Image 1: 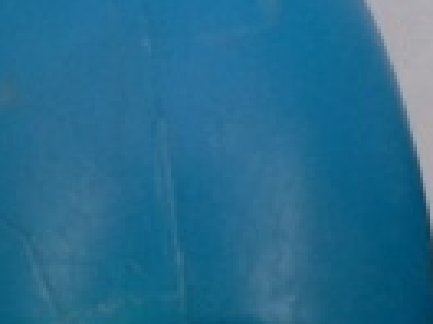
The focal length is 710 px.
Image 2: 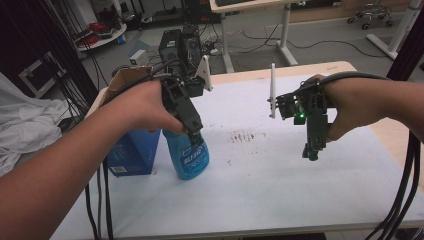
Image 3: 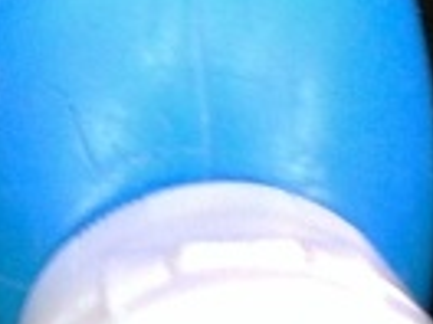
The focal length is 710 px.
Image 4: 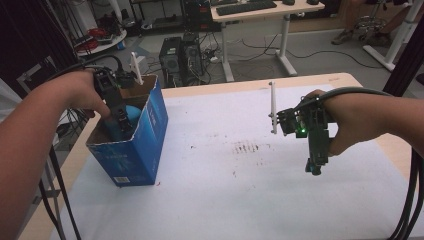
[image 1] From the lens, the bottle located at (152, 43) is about 2 inches away.
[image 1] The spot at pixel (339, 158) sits 2 inches from the camera.
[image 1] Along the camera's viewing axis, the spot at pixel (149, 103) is 2 inches out.
